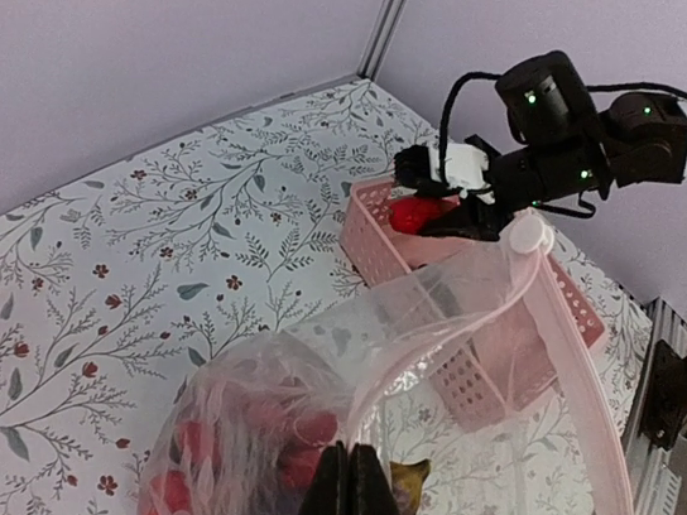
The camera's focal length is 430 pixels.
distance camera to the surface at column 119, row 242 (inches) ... 16.6
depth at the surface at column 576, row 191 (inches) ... 13.3
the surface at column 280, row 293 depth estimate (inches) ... 17.6
